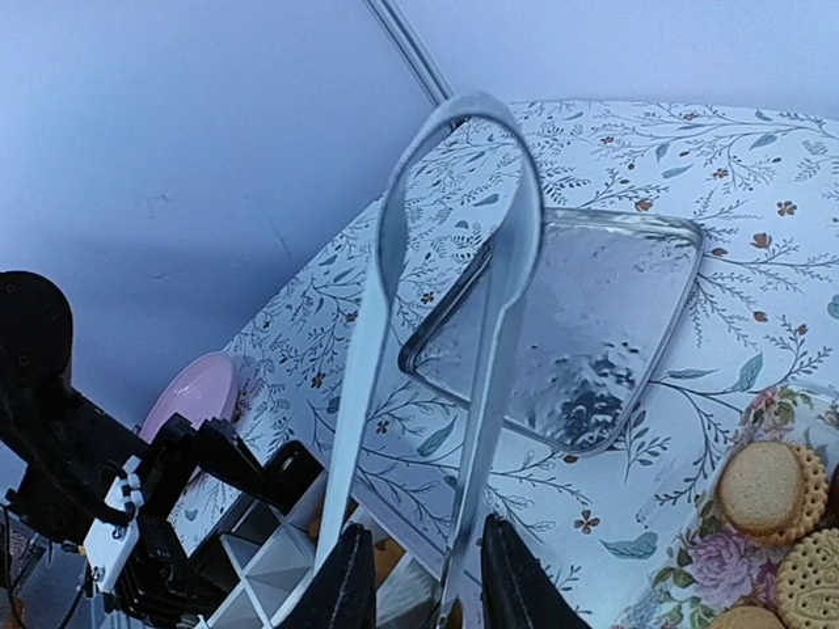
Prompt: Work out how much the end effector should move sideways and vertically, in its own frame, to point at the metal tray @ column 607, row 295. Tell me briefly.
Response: Go 4.9 inches right and 0.9 inches down.

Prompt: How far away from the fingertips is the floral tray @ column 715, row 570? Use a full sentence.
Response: Measured at the fingertips, my distance to the floral tray @ column 715, row 570 is 5.9 inches.

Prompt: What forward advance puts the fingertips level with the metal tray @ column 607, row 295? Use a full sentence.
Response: The along-axis distance from the fingertips to the metal tray @ column 607, row 295 works out to 7.7 inches.

